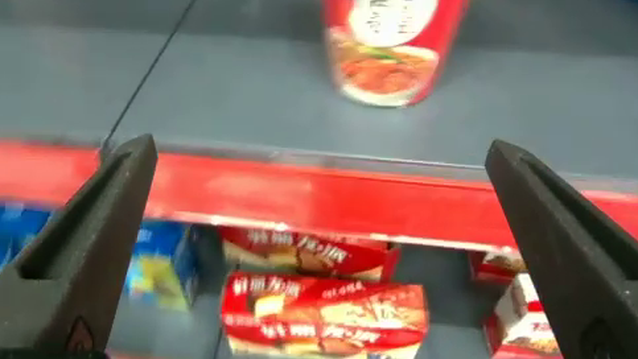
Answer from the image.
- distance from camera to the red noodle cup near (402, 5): 23.0 centimeters
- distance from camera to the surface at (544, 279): 10.0 centimeters
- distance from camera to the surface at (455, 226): 25.6 centimeters
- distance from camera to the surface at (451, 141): 26.3 centimeters
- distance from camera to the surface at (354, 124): 27.2 centimeters
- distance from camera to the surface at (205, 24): 35.2 centimeters
